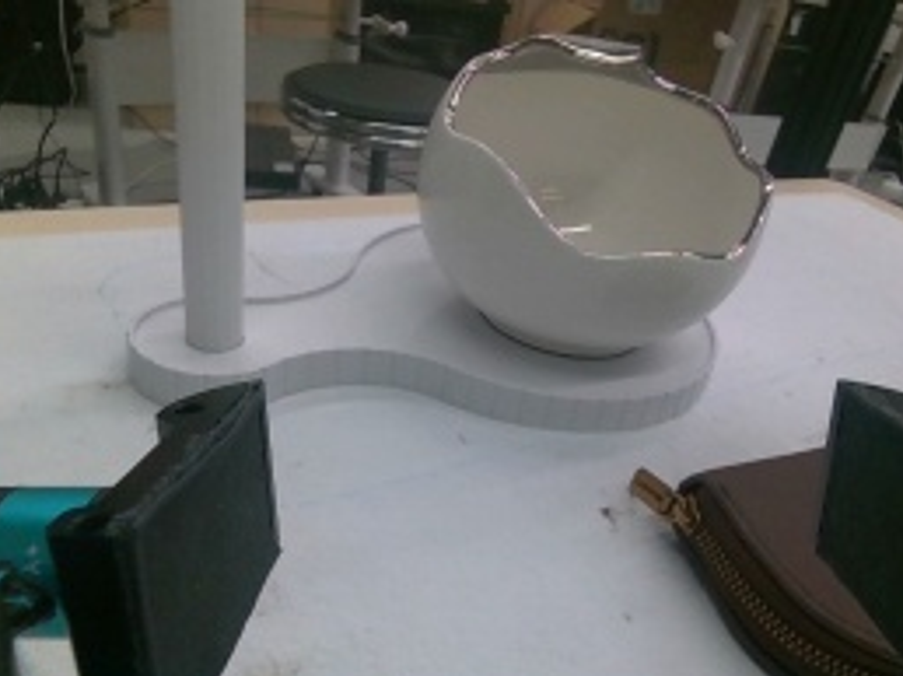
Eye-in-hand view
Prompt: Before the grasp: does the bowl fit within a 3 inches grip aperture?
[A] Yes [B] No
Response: B

